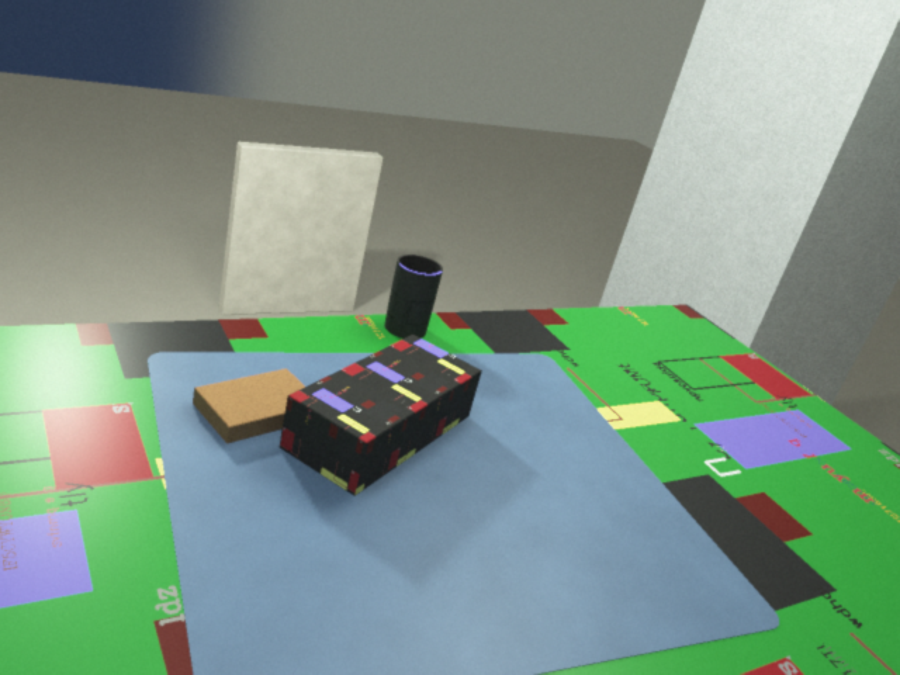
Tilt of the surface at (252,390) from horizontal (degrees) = 0
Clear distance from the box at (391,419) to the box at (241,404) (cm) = 0.5
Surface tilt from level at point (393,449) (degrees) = 90
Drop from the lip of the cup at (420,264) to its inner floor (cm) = 7.6
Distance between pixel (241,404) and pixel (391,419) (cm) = 13.5
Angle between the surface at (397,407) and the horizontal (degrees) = 0
